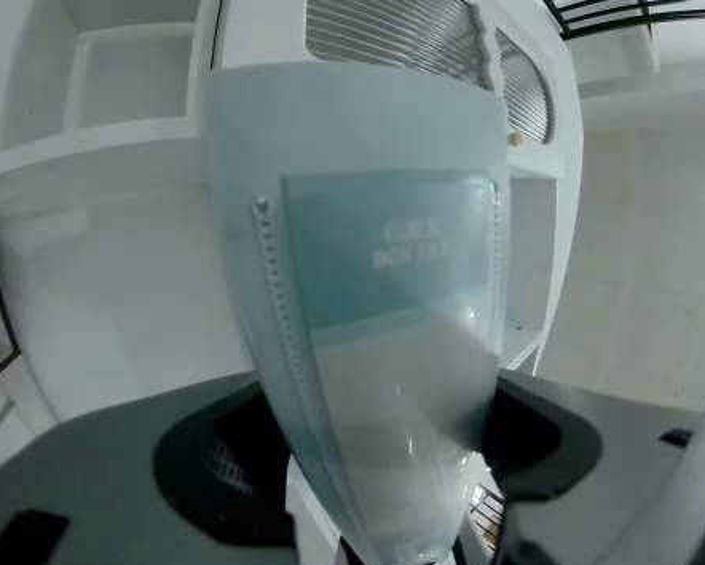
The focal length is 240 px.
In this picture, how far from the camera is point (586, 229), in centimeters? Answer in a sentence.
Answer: Along the camera's viewing axis, point (586, 229) is 244.7cm out.
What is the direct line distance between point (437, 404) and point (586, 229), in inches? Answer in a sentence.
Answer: As the crow flies, point (437, 404) to point (586, 229) is 161.8in.
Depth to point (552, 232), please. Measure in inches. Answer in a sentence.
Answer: Point (552, 232) appears at a camera distance of 17.4in.
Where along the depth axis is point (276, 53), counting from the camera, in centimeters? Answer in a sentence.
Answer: Along the camera's viewing axis, point (276, 53) is 11.7cm out.
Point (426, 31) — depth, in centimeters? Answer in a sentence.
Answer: The camera sees point (426, 31) at a depth of 16.8cm.
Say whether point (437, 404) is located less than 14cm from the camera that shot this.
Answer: yes
